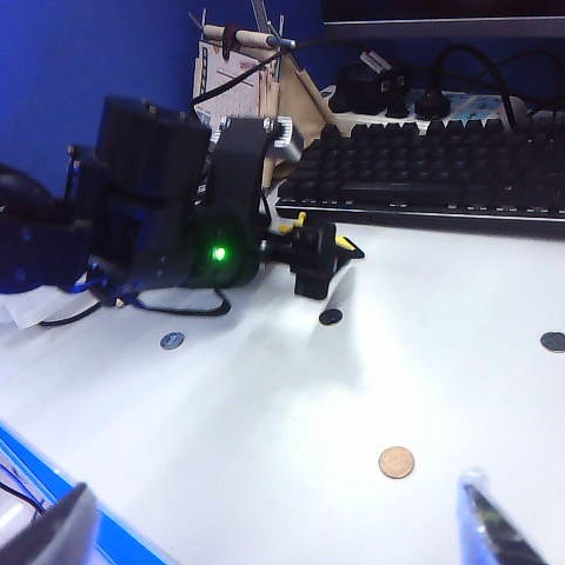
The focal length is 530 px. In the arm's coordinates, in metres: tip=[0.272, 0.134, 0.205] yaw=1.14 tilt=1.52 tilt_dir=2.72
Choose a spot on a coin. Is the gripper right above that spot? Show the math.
Coin: pixel (396, 459)
Going straight down, the gripper lands: below the picture
Offset right in the picture ≈ 0.012 m
Offset up in the picture ≈ 0.139 m
Picture right, in the arm's axes = (cos(yaw), sin(yaw)) = (cos(1.14), sin(1.14)) = (0.418, 0.909)
Picture up, in the arm's axes = (-sin(yaw), cos(yaw)) = (-0.909, 0.418)
Move = offset right · picture right + offset up · picture up = 0.012 · (0.418, 0.909) + 0.139 · (-0.909, 0.418) = (-0.121, 0.069) m
Goal = tip + move = (0.272, 0.134) + (-0.121, 0.069) = (0.151, 0.203) m
Distance to move = √((-0.121)² + 0.069²) = 0.139 m
Lined up (within 0.02 m)? 0.139 ≥ 0.02, so no
